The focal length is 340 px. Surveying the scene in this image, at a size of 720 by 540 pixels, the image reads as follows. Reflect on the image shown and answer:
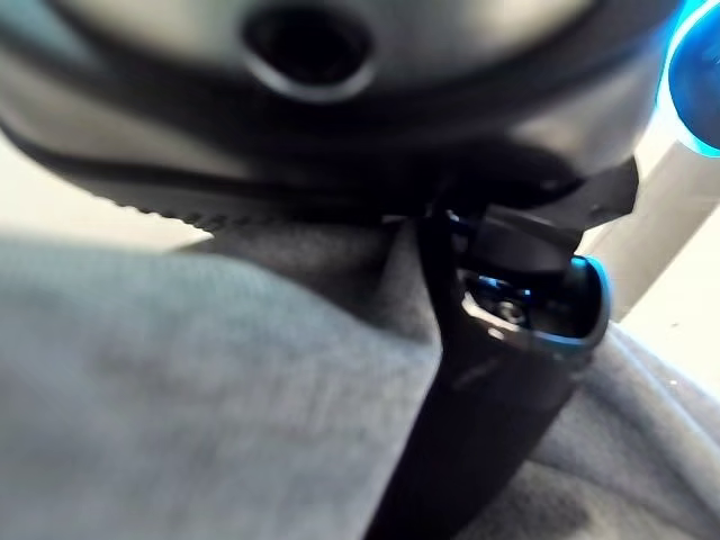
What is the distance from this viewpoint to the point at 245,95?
49 millimetres

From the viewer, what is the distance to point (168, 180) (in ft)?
0.200

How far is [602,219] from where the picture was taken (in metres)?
0.066

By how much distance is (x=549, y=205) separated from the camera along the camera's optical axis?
6.5 centimetres

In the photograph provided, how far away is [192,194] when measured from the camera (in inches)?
2.50

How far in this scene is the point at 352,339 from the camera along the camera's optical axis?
6.1 centimetres

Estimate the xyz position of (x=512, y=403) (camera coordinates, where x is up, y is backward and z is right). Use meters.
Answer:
(-0.022, -0.063, 0.025)

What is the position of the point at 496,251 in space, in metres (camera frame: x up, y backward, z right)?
(0.006, -0.065, 0.023)

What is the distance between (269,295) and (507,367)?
0.148 feet

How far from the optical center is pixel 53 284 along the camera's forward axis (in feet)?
0.171

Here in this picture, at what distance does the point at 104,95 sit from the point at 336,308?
47 millimetres

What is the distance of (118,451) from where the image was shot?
4.8 cm

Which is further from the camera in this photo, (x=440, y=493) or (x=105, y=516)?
(x=440, y=493)

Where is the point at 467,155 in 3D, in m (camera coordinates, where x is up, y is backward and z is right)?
(0.021, -0.057, 0.015)

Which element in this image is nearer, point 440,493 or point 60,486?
point 60,486

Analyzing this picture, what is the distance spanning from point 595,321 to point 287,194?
0.203ft

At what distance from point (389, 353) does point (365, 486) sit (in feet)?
0.069

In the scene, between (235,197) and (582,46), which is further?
(235,197)

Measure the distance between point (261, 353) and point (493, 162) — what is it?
51 millimetres

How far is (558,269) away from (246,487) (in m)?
0.066

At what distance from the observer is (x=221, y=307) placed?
0.059 m
